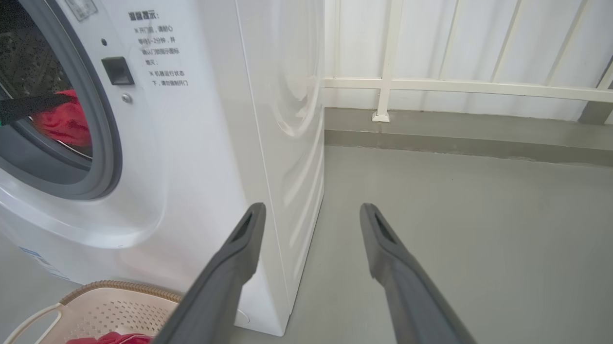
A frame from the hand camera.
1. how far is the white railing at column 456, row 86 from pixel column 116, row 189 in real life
Roughly 38.8 inches
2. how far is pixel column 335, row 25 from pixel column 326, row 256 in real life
Roughly 30.6 inches
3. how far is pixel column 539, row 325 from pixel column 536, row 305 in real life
Roughly 1.6 inches
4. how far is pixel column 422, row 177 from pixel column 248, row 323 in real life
Roughly 25.7 inches
